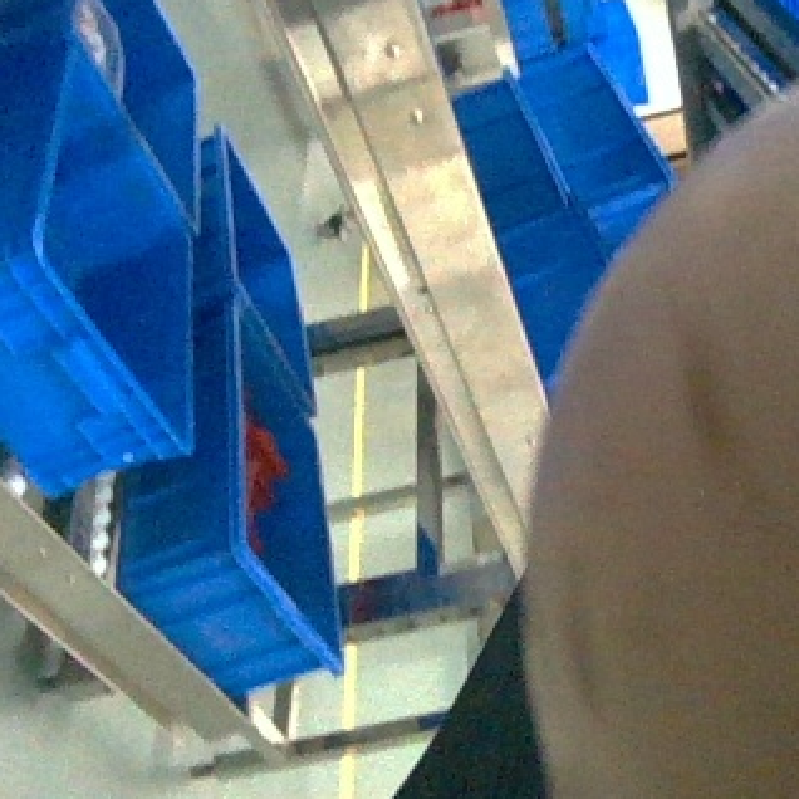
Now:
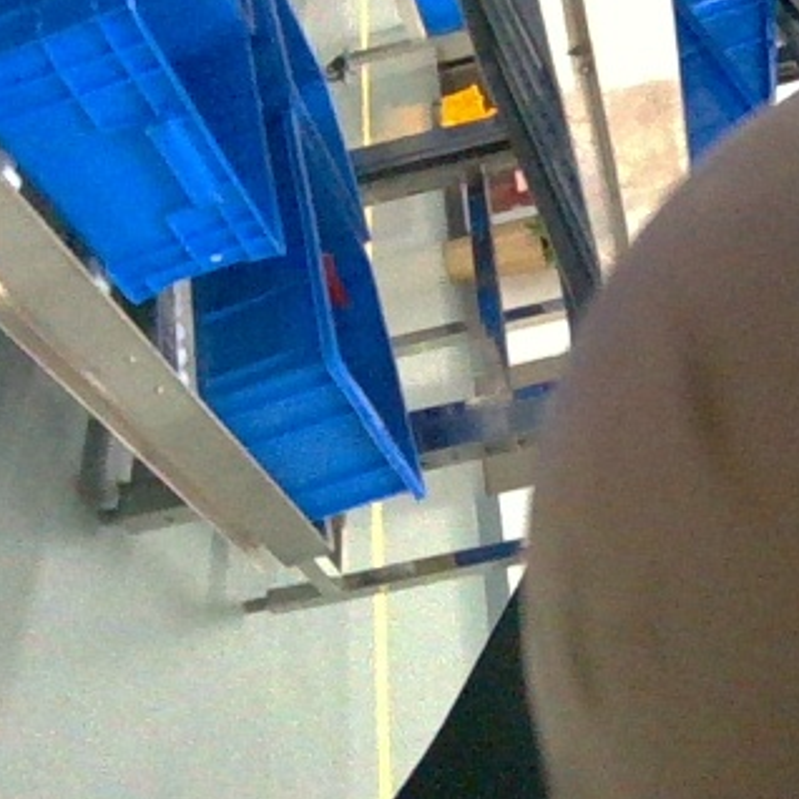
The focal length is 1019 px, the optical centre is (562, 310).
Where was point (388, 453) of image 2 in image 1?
[300, 633]
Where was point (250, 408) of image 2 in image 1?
[163, 592]
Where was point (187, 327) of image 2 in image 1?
[114, 511]
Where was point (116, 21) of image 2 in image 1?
[25, 263]
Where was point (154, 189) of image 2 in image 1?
[65, 401]
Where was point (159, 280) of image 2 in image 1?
[76, 476]
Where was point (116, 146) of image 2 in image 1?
[29, 366]
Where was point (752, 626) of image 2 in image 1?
on the gripper
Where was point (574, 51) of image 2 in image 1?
[420, 294]
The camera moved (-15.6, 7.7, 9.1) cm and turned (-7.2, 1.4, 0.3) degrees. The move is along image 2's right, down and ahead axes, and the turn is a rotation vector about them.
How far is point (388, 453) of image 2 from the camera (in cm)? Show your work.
Match in image 1: (300, 633)
Lens distortion: small
Corrected for the turn = (300, 633) rotated by (7.2, -1.4, -0.3) degrees = (283, 500)
Shift in x = 283 − 388 = -105 px
Pixels from centre = 283 − 562 = -279 px
Depth = (focal length × move right − pixels from centre × move ahead) / shift = (1019 × (-15.6) − (-279) × 9.1) / (-105) = (-15896.4 − (-2538.9)) / (-105) = -13357.5 / (-105) = 127.2 cm
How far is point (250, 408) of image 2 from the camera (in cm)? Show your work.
Match in image 1: (163, 592)
Lens distortion: small
Corrected for the turn = (163, 592) rotated by (7.2, -1.4, -0.3) degrees = (146, 462)
Shift in x = 146 − 250 = -104 px
Pixels from centre = 146 − 562 = -416 px
Depth = (focal length × move right − pixels from centre × move ahead) / shift = (1019 × (-15.6) − (-416) × 9.1) / (-104) = (-15896.4 − (-3785.6)) / (-104) = -12110.8 / (-104) = 116.4 cm
